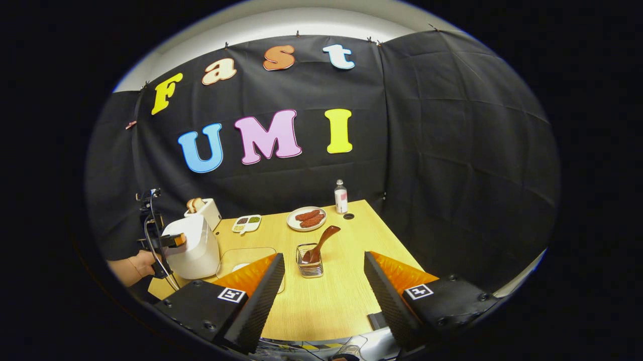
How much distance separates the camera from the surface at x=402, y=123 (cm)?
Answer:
about 84.5 cm
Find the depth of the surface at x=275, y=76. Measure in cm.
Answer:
about 73.3 cm
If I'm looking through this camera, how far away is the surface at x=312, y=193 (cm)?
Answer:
about 100.3 cm
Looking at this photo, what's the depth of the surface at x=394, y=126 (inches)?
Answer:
about 35.7 in
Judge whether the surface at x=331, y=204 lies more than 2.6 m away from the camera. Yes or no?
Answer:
no
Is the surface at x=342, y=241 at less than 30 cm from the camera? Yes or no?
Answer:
no
